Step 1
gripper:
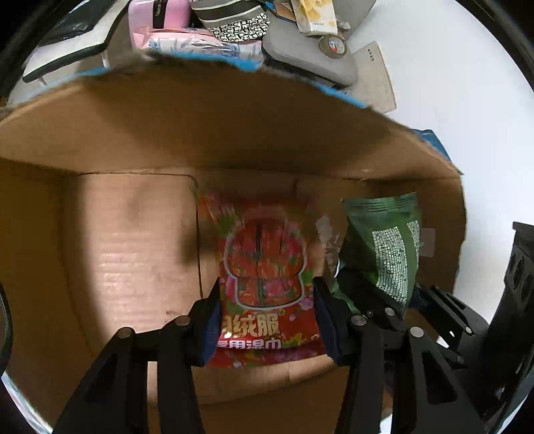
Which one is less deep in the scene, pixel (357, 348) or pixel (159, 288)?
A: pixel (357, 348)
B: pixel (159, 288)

A

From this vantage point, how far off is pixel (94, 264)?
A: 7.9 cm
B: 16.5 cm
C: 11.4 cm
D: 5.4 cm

C

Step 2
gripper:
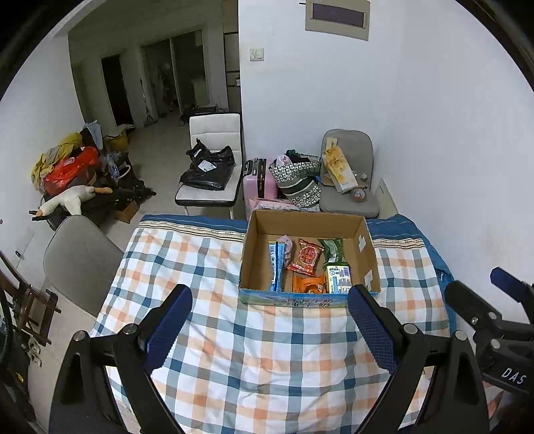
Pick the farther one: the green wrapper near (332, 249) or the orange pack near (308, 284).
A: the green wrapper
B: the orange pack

A

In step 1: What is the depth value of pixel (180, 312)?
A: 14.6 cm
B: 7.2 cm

A

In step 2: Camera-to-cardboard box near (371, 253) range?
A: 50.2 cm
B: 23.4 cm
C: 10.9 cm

A

